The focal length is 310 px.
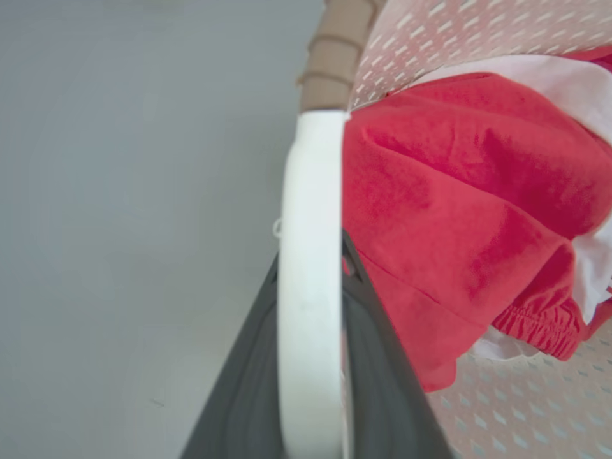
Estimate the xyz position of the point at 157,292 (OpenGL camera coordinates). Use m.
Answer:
(-0.113, -0.048, -0.235)

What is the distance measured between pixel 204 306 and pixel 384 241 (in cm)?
16.6

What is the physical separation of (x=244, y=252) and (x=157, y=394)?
0.123 metres

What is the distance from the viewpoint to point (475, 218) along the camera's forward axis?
13.2 cm

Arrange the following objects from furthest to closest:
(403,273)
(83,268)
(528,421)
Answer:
(83,268) > (528,421) > (403,273)

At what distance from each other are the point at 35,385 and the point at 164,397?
9.4cm

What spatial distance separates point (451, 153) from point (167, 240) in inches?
8.05

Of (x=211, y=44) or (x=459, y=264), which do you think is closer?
(x=459, y=264)

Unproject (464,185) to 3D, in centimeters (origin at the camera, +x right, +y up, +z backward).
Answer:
(6.7, 1.9, -13.0)

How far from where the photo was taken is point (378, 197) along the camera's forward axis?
0.415 feet

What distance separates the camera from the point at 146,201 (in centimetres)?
23.9

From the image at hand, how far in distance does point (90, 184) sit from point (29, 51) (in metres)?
0.127

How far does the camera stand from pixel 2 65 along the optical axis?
0.763 ft

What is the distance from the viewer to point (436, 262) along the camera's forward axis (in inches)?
5.10

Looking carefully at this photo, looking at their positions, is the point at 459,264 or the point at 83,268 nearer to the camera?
the point at 459,264

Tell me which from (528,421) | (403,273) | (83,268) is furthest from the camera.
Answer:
(83,268)

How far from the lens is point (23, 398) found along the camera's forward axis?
217mm

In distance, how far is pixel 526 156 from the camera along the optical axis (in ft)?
0.427

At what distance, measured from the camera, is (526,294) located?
15.2 centimetres

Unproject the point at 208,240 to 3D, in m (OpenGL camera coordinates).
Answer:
(-0.076, -0.008, -0.242)

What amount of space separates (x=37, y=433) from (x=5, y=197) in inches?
6.97

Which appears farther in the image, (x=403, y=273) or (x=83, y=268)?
(x=83, y=268)

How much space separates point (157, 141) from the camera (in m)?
0.243
